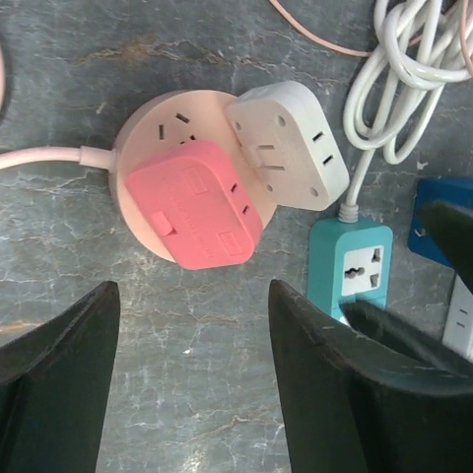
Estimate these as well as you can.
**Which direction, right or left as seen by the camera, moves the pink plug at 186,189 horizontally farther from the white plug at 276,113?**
Left.

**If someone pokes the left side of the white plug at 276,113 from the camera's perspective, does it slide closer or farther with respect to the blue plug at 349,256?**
Closer.

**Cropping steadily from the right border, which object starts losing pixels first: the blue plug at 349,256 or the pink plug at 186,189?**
The blue plug.

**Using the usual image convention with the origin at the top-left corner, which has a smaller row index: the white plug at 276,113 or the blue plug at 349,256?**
The white plug.

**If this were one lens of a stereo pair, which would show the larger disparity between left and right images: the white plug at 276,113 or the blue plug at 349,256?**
The white plug.

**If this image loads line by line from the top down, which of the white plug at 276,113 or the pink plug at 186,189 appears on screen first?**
The white plug.

